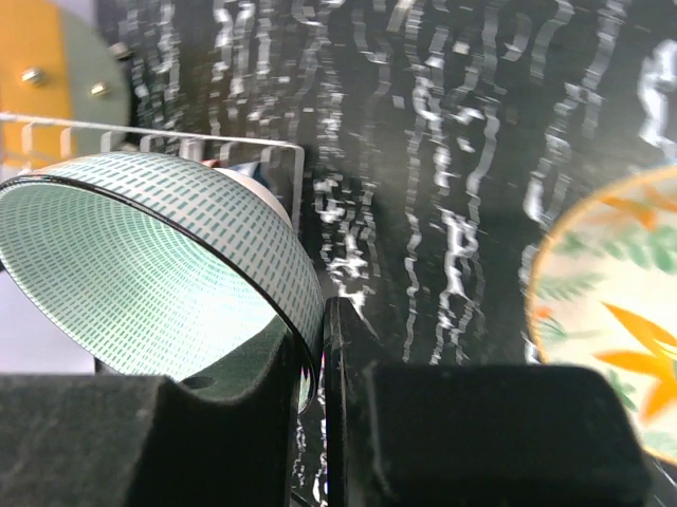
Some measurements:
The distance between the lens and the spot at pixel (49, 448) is three centimetres.
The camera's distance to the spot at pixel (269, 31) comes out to forty-two centimetres.
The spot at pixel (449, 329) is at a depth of thirty-two centimetres.
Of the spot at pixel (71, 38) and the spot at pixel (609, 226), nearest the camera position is the spot at pixel (609, 226).
